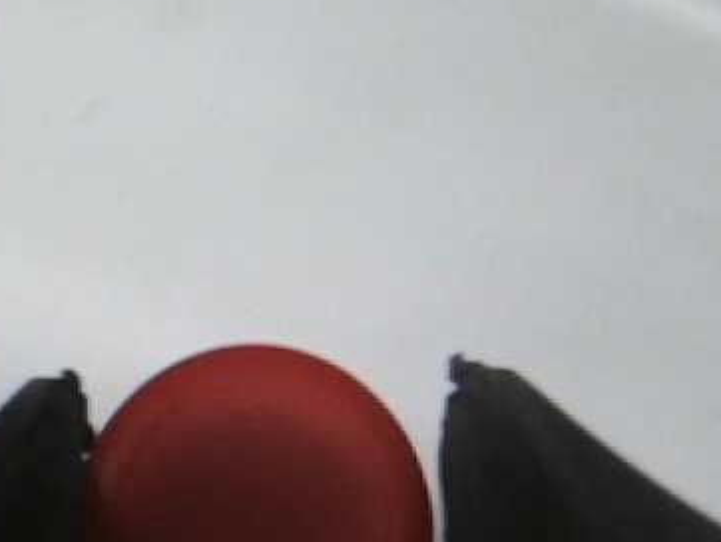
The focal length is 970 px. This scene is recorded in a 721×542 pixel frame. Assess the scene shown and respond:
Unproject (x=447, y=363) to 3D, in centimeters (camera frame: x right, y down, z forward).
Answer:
(1.6, 1.8, 19.0)

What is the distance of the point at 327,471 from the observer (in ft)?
0.348

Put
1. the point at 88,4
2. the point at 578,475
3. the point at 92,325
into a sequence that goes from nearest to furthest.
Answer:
the point at 578,475 < the point at 92,325 < the point at 88,4

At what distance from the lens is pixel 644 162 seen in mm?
211

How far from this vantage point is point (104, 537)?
0.102 metres

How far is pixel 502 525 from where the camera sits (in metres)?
0.101

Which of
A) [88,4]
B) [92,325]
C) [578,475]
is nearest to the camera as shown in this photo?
[578,475]

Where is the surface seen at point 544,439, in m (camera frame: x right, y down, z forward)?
(0.017, 0.016, 0.098)

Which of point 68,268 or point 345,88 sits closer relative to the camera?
point 68,268

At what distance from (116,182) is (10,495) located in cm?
11.2

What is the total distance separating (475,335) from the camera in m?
0.193

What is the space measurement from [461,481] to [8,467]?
49mm

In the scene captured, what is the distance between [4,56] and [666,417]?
0.150 metres

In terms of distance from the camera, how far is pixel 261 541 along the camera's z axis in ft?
0.338

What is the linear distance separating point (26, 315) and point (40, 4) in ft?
0.227

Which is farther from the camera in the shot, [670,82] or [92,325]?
[670,82]

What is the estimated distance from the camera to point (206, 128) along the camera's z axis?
0.652 ft

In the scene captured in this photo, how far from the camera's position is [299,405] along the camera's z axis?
4.25 inches

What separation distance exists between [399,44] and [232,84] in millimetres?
38

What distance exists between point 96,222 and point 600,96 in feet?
0.361

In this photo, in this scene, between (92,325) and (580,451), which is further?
(92,325)

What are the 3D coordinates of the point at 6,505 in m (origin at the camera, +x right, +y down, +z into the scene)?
(-0.032, 0.021, 0.087)

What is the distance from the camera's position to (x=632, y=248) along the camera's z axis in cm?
20.4
